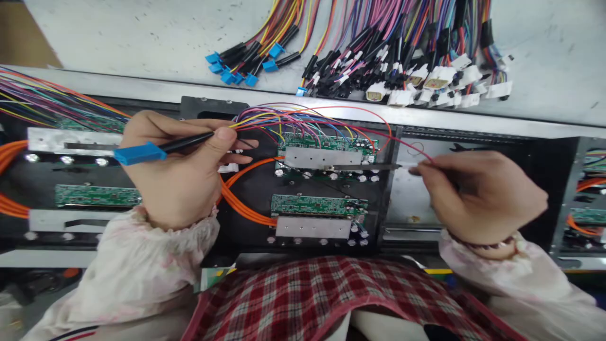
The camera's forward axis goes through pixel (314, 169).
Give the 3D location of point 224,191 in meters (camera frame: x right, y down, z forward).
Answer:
(-0.131, 0.042, 0.216)

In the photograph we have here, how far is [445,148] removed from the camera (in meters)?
0.38

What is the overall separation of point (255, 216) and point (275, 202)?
0.128 ft

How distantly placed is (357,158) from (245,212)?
7.72 inches

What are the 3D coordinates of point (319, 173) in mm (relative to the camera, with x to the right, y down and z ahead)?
(8, 8, 244)

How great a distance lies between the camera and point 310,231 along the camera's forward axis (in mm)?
221

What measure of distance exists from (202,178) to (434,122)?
1.124 feet

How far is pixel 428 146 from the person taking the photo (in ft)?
1.22

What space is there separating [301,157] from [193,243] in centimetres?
17.1

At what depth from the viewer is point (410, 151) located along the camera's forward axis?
368mm

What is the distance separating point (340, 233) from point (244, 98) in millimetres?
300

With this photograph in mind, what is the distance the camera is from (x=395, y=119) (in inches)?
9.65

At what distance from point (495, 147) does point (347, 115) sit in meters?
0.42

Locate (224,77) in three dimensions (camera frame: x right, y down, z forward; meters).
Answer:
(-0.138, -0.186, 0.227)

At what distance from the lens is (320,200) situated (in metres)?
0.25

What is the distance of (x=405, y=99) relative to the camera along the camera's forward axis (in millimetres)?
231

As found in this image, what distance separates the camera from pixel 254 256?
0.828 ft

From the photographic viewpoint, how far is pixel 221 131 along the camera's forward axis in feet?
0.43
